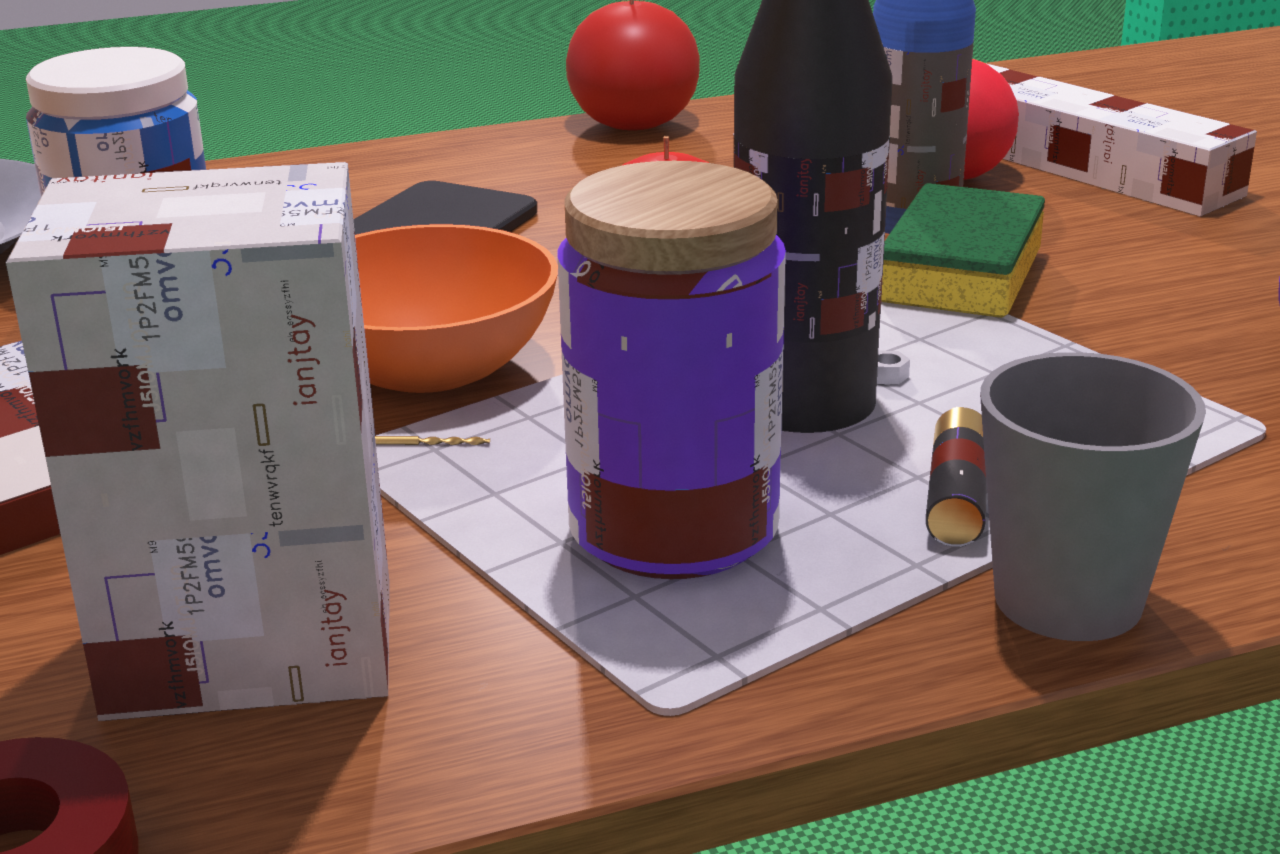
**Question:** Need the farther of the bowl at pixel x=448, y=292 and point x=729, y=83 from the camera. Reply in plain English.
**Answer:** Point x=729, y=83 is more distant.

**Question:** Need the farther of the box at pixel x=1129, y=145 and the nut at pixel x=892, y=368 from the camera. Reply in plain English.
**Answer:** The box is more distant.

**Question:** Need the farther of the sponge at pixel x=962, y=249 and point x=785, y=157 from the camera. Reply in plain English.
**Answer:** The sponge at pixel x=962, y=249 is more distant.

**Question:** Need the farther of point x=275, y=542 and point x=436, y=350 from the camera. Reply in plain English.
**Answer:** Point x=436, y=350 is more distant.

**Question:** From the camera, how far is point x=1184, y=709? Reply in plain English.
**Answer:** Around 0.566 m.

